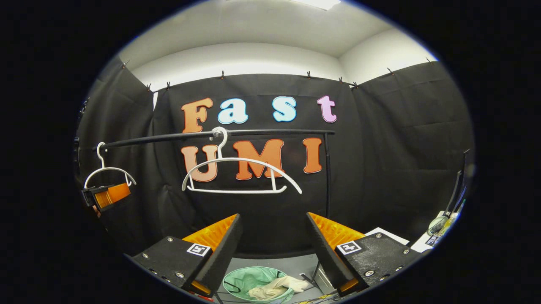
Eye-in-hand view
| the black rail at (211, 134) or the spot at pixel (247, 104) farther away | The spot at pixel (247, 104). |
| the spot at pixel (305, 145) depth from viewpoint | 43.9 in. |
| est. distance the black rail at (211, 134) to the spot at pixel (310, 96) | 42.7 in. |
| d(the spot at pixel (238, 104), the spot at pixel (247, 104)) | 3.0 in. |
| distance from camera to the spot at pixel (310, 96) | 44.2 in. |
